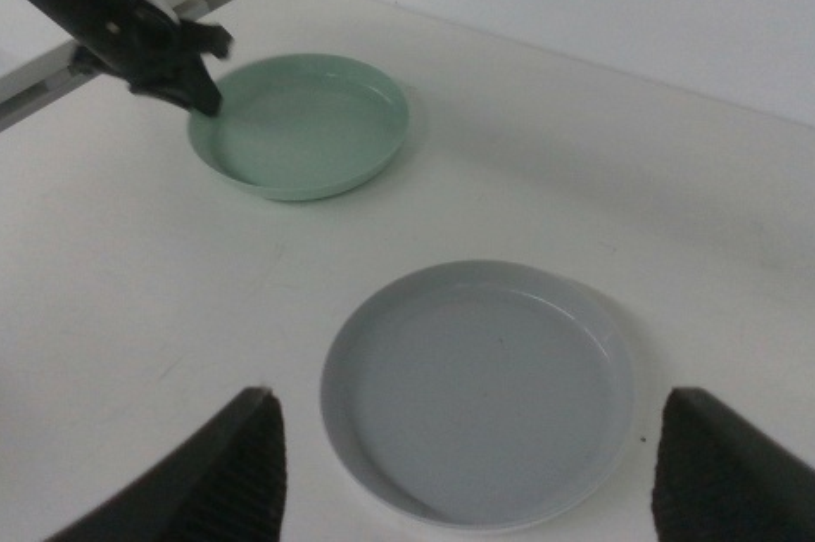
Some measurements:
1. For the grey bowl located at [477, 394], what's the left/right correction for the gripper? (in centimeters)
right by 1.9 centimeters
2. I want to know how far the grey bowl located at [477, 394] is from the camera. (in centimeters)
47.2 centimeters
